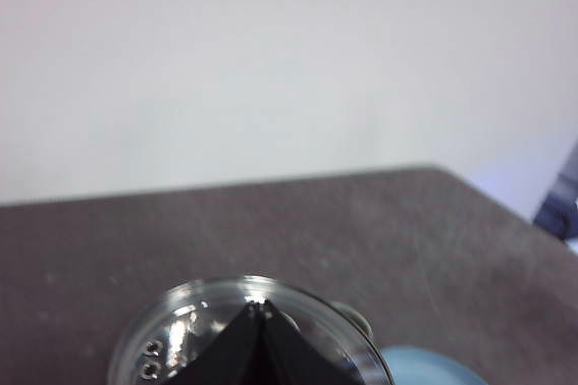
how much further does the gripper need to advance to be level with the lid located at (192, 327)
26.6 cm.

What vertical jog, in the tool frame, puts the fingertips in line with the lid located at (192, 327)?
17.9 cm down.

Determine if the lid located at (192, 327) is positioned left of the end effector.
Yes.

